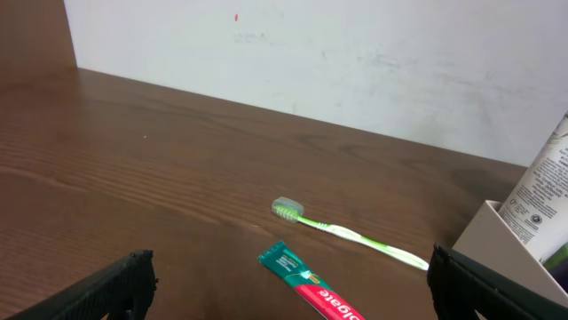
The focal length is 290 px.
(1) Explaining to a person looking back at the camera: is the toothpaste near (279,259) on their left or right relative to the white tube?
Solution: Right.
(2) In a horizontally flipped copy of this image, which side of the toothpaste would the white tube be on, left or right?
Solution: Left.
